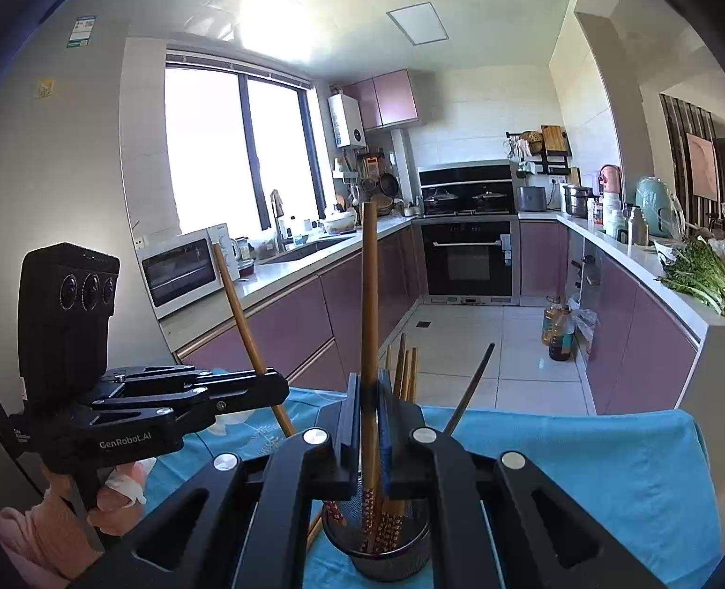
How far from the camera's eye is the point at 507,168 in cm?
218.6

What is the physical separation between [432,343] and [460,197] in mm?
1305

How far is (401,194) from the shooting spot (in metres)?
2.793

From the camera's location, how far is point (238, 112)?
1.538 m

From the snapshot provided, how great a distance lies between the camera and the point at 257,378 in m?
0.142

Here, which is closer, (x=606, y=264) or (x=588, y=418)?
(x=588, y=418)

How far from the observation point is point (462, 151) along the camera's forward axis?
2.411 m

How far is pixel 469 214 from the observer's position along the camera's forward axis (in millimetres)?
2160

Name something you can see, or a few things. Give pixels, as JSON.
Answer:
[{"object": "black mesh holder", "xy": [377, 544]}]

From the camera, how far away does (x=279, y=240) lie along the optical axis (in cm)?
167.7

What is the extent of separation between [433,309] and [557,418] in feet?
7.233

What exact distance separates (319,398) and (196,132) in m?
1.662

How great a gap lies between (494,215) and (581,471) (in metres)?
2.159

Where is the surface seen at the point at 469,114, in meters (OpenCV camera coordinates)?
(1.014, -1.743, 2.234)

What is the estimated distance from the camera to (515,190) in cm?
217.0

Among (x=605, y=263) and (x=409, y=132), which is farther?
(x=409, y=132)

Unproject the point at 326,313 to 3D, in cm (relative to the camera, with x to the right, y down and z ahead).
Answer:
(-16.5, 8.5, 130.8)
